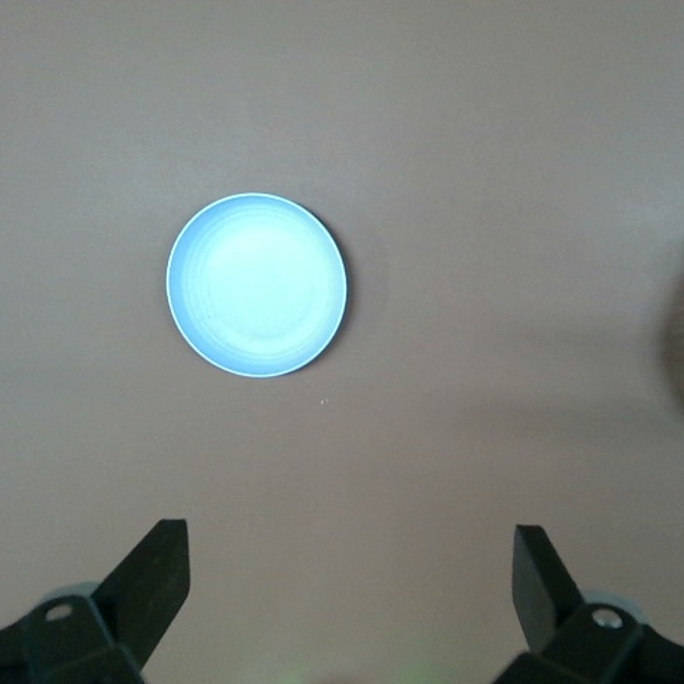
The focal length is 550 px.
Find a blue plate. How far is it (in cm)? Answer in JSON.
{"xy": [257, 278], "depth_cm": 61.8}
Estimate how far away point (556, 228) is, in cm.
59.7
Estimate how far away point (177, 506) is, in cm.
67.9
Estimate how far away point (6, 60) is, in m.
0.602
